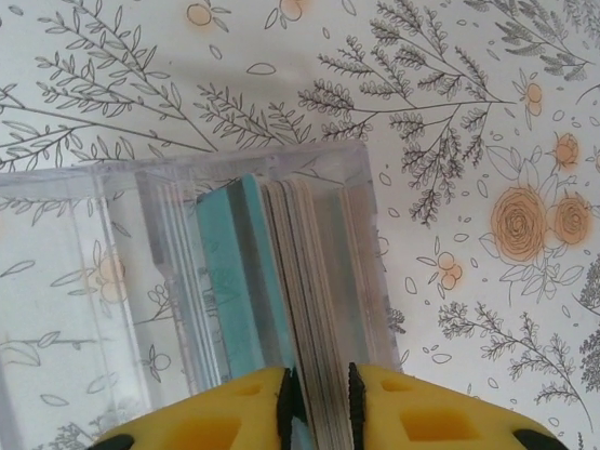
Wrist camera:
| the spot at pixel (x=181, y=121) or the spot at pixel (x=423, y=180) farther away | the spot at pixel (x=423, y=180) |
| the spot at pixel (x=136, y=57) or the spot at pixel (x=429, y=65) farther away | the spot at pixel (x=429, y=65) |
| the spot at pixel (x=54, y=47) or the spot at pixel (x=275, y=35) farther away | the spot at pixel (x=275, y=35) |
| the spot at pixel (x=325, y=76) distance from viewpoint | 6.9 inches |
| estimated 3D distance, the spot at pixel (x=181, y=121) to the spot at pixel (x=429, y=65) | 4.7 inches |
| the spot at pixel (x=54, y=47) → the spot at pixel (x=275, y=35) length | 3.1 inches |
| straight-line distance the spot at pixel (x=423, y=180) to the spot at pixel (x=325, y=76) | 2.5 inches |
